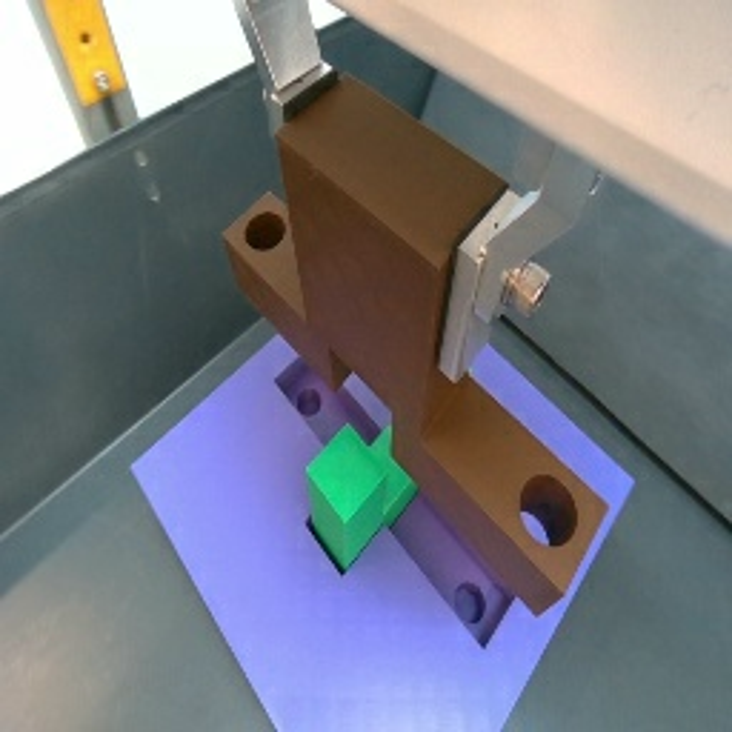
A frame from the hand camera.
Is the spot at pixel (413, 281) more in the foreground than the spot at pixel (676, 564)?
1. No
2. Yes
2
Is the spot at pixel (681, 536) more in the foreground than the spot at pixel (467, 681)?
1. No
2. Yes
1
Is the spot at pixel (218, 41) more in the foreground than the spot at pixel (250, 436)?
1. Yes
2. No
2
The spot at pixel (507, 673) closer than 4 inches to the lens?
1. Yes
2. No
2
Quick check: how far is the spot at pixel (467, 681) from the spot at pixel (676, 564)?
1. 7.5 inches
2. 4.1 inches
1
